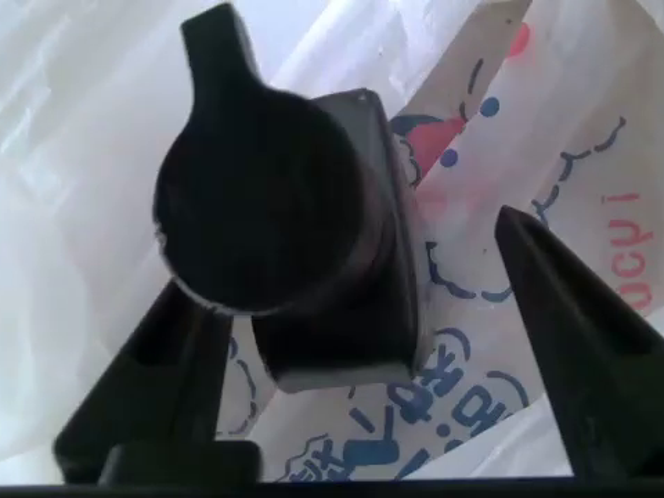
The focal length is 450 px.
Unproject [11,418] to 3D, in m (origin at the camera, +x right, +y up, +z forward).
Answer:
(-0.115, -0.061, 0.161)

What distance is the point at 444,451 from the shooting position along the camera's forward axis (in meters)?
0.163

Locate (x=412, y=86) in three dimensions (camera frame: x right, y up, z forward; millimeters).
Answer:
(27, 54, 148)

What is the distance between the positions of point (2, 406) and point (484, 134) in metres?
0.193

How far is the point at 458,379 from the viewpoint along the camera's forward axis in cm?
16.1

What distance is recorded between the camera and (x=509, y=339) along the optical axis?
0.158m

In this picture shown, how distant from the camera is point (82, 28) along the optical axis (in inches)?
6.04

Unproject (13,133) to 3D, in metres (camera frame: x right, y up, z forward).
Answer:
(-0.109, 0.040, 0.153)

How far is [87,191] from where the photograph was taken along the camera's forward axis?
161 millimetres

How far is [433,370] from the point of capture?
161 millimetres

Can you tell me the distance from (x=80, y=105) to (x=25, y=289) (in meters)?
0.068

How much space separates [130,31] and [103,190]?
0.056m

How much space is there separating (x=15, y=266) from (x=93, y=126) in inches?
2.21

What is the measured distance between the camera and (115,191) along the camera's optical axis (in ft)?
0.534

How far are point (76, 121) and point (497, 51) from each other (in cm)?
14.6

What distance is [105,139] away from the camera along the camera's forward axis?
159 mm

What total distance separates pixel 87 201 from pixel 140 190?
0.019 metres

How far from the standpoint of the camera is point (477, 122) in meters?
0.150
